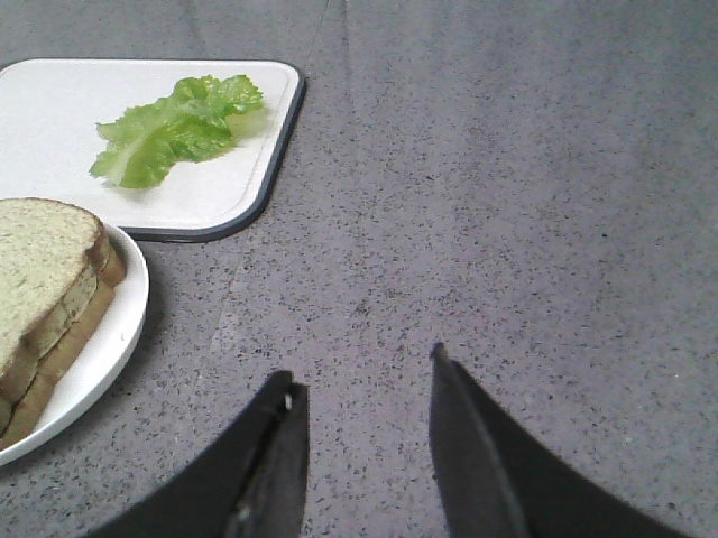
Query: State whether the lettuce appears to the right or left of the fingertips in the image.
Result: Left.
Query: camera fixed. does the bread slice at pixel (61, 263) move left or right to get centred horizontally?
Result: Right.
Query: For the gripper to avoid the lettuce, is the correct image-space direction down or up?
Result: Down.
